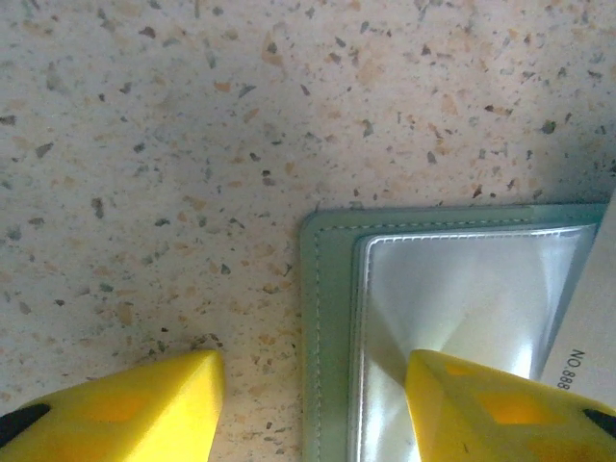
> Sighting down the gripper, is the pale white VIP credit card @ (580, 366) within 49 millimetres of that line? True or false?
False.
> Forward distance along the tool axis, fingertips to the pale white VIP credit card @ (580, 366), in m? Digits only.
0.007
